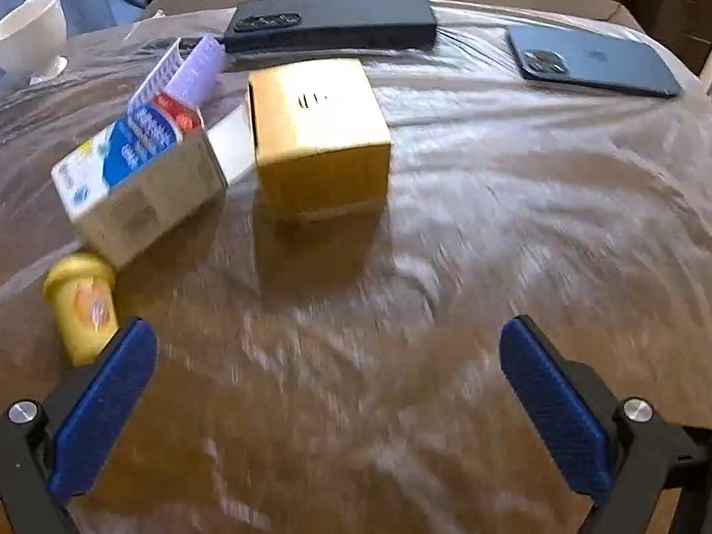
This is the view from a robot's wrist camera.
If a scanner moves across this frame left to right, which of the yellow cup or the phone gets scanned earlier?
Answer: the yellow cup
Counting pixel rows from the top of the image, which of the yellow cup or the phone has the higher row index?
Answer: the yellow cup
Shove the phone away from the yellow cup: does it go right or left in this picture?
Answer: right
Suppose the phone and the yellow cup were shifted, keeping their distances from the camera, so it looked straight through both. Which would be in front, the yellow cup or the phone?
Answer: the yellow cup
